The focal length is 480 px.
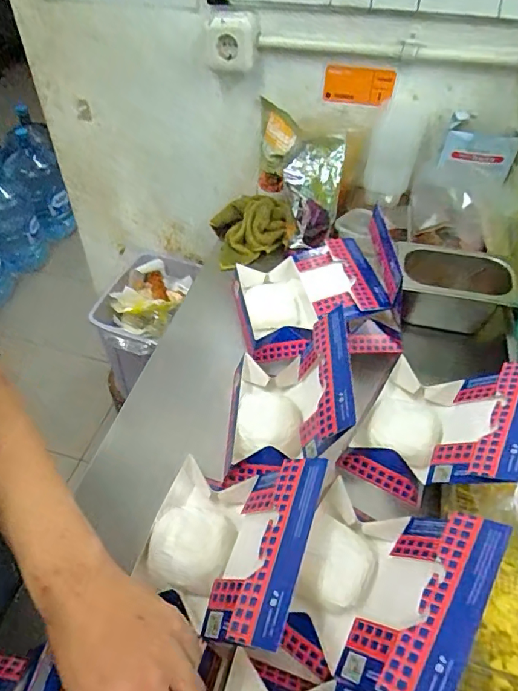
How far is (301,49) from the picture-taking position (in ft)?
2.658

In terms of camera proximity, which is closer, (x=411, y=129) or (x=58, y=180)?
(x=411, y=129)

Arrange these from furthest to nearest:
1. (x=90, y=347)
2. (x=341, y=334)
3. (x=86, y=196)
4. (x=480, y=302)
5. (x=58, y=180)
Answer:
(x=90, y=347) > (x=58, y=180) > (x=86, y=196) > (x=480, y=302) > (x=341, y=334)

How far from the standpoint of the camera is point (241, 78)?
0.846 m

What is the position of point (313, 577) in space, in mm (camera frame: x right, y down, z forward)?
(55, 238, 499)

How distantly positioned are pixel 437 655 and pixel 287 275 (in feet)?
1.831

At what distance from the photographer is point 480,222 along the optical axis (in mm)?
812

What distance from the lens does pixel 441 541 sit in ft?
1.507

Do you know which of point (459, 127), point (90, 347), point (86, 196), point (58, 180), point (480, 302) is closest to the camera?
point (480, 302)

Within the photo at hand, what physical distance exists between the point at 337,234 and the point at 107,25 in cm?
58.3

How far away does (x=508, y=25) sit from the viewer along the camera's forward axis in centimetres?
71.5

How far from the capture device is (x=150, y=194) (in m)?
1.108

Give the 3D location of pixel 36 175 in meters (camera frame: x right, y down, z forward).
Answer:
(-0.995, -0.759, 2.098)

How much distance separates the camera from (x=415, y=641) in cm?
39.4

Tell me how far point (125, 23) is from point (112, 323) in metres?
0.592

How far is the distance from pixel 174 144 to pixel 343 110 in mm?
351

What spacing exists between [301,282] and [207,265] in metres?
0.451

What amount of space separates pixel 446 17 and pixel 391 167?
23.3 centimetres

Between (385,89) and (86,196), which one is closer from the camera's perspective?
(385,89)

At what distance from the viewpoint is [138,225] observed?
1.178m

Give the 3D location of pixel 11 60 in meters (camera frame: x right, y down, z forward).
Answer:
(-1.153, -1.327, 2.176)

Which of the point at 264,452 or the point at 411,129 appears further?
the point at 411,129

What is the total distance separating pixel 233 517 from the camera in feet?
1.866
